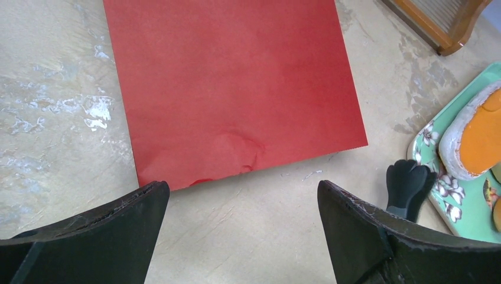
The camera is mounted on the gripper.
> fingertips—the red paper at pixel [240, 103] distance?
4.7 inches
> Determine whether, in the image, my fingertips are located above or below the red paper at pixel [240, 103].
below
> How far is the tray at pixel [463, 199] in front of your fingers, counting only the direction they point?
4.0 inches
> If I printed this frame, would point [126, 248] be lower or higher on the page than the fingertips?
lower
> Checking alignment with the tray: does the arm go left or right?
right
